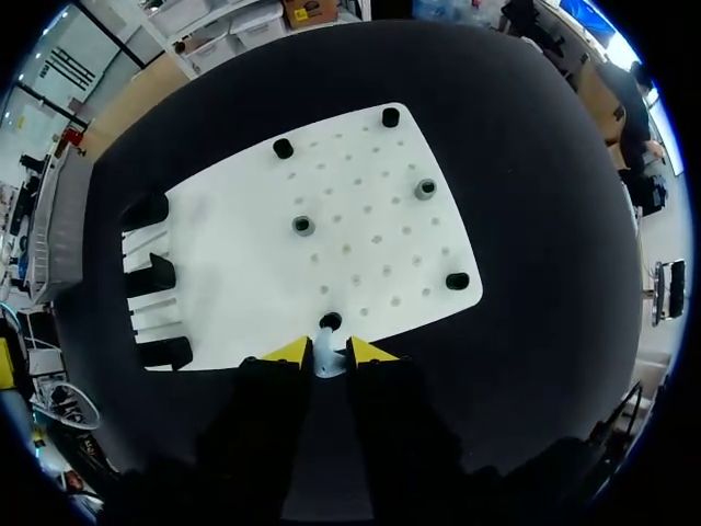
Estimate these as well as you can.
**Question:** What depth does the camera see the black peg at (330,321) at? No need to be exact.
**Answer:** 0.13 m

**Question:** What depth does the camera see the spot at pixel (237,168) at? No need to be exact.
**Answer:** 0.16 m

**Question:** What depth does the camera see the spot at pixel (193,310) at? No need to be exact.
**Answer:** 0.15 m

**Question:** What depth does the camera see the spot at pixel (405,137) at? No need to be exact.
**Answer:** 0.14 m

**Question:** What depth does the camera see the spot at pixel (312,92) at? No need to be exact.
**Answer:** 0.16 m

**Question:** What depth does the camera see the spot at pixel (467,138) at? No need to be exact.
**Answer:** 0.15 m

